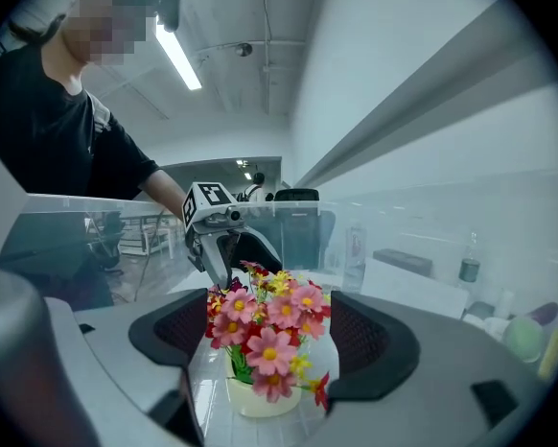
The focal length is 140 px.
Say the depth of pixel (315,105).
[1] 1.20 meters
[2] 2.21 meters
Answer:
[1] 1.20 meters
Say the depth of pixel (202,230).
[1] 0.34 meters
[2] 0.56 meters
[3] 0.21 meters
Answer:
[3] 0.21 meters
Say the depth of pixel (207,160).
[1] 3.91 meters
[2] 2.68 meters
Answer:
[2] 2.68 meters
Say the depth of pixel (163,165).
[1] 4.47 meters
[2] 13.53 meters
[3] 2.57 meters
[4] 7.78 meters
Answer:
[3] 2.57 meters
Say the depth of pixel (292,128).
[1] 2.30 meters
[2] 1.12 meters
Answer:
[1] 2.30 meters
Say the depth of pixel (220,103).
[1] 1.23 meters
[2] 0.34 meters
[3] 0.64 meters
[4] 2.35 meters
Answer:
[4] 2.35 meters
How much distance separates the camera from pixel (279,294)?
[1] 0.23 meters
[2] 0.13 meters
Answer:
[2] 0.13 meters
Tell me how far it is between pixel (220,103) and pixel (207,160).
[1] 1.28 meters
[2] 0.80 meters
Answer:
[1] 1.28 meters
